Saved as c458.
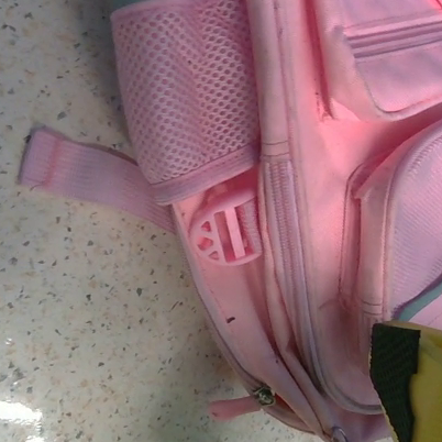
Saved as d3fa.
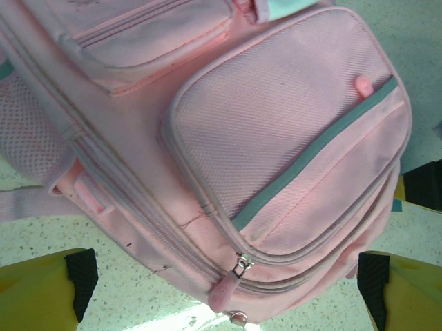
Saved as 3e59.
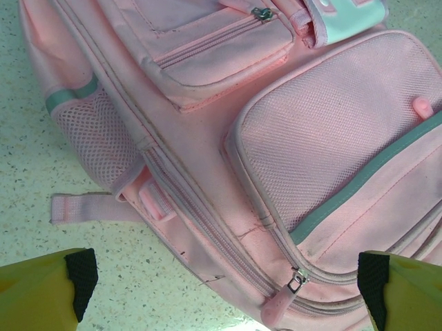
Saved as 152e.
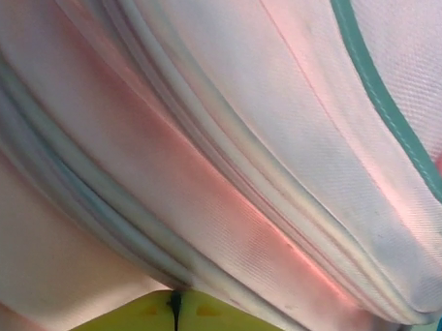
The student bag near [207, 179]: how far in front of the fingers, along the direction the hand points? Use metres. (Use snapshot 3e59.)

around 0.08 m

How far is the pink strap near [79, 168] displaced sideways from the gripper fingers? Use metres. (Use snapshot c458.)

0.04 m left

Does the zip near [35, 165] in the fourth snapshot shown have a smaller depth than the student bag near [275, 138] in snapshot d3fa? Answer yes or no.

yes

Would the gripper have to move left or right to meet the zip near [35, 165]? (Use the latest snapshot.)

left

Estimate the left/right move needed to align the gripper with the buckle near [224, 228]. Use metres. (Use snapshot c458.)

0.02 m right

